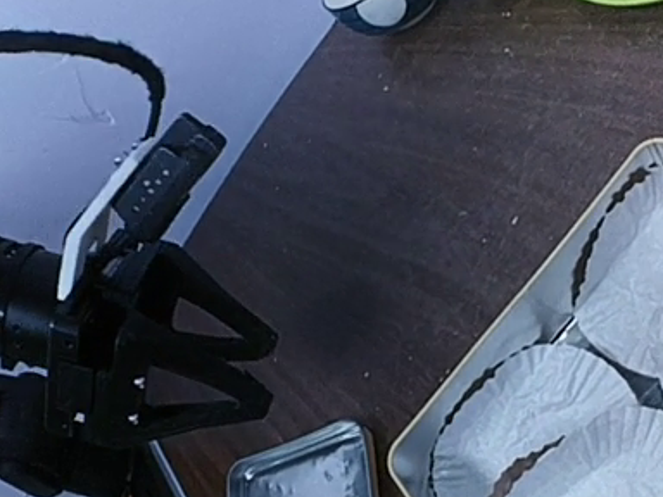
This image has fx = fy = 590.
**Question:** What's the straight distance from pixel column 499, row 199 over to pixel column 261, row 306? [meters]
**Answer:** ~0.209 meters.

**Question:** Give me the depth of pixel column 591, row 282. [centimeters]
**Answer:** ~24.7 centimeters.

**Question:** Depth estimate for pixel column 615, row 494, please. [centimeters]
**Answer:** ~20.5 centimeters.

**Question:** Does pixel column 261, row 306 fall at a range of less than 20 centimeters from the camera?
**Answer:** No.

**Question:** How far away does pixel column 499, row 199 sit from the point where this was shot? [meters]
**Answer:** ~0.338 meters.

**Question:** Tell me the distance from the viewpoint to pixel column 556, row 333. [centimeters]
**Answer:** ~25.0 centimeters.

